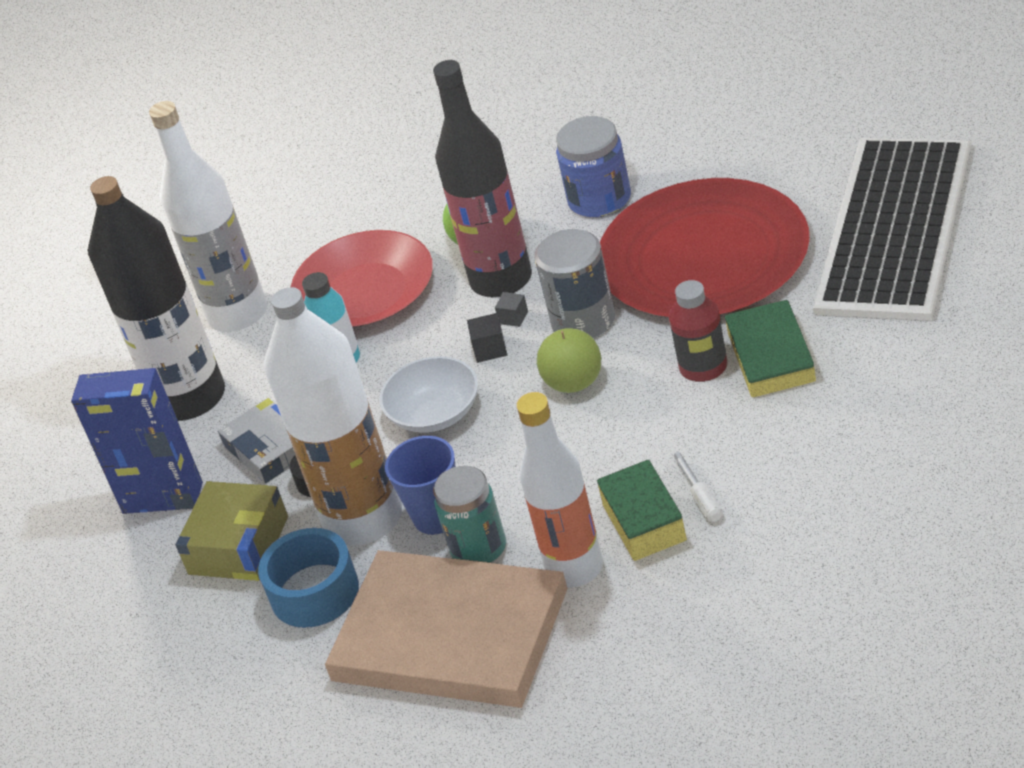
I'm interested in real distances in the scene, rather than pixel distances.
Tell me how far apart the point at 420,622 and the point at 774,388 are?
470 mm

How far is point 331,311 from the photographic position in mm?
2465

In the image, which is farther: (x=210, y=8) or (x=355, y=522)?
(x=210, y=8)

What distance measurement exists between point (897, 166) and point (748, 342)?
33.9 centimetres

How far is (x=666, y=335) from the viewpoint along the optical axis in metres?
2.457

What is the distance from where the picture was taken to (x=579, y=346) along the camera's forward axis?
2.379m

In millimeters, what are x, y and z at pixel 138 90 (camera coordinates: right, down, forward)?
(-513, -403, 3026)

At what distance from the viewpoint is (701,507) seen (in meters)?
2.242

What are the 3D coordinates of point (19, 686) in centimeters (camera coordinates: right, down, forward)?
(-50.6, 31.0, 226.0)

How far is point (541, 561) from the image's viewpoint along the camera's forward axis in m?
2.246

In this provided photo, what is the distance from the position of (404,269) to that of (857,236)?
536 millimetres

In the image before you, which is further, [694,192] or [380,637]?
[694,192]

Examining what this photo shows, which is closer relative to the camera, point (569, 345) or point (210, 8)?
point (569, 345)

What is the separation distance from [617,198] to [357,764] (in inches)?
32.43

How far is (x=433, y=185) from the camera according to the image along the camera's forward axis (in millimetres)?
2740

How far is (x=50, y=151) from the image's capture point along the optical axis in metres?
2.959

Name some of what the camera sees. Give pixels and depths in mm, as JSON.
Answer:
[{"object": "block", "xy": [511, 309], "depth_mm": 2499}]

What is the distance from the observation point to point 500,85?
286.9 centimetres
